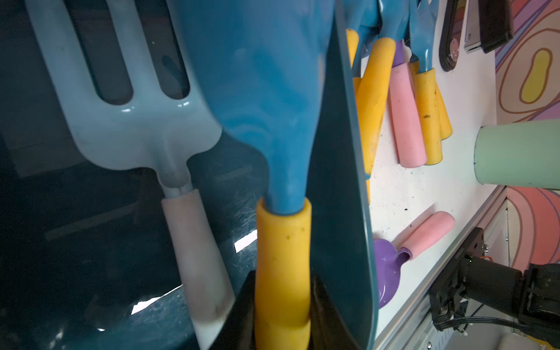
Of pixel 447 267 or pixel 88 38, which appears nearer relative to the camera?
pixel 88 38

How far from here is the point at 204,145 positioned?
0.11m

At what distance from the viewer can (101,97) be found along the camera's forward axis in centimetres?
8.9

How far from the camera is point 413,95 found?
19.8cm

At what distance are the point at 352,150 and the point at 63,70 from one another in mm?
128

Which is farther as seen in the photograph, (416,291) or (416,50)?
(416,291)

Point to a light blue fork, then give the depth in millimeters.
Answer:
(129, 122), 93 millimeters

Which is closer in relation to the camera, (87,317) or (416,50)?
(87,317)

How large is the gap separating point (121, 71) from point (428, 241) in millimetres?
313

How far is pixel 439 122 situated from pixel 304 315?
252 mm

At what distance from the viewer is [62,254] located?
87 millimetres

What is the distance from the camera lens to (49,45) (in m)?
0.08

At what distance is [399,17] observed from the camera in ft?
0.50

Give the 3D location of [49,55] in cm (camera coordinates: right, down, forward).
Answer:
(-9.5, -4.5, 8.0)

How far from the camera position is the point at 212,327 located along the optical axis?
0.11 metres

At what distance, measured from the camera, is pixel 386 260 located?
0.21 m

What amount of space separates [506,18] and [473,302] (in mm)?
399

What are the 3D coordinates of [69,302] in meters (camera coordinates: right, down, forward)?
(-0.096, 0.056, 0.089)
